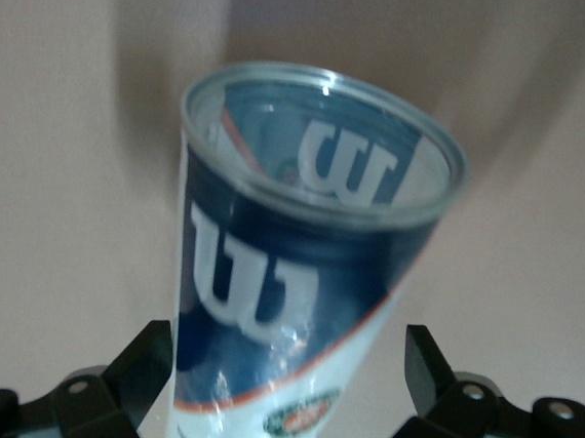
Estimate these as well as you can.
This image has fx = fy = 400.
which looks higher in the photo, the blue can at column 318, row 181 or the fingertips The blue can at column 318, row 181.
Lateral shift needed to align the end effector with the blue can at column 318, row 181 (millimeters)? Right 12 millimeters.
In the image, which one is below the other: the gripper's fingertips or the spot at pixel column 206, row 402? The spot at pixel column 206, row 402.
